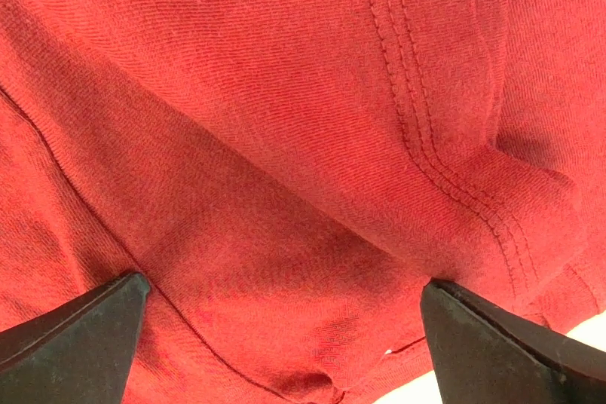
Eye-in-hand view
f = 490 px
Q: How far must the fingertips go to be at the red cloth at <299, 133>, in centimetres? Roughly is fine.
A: 5 centimetres.
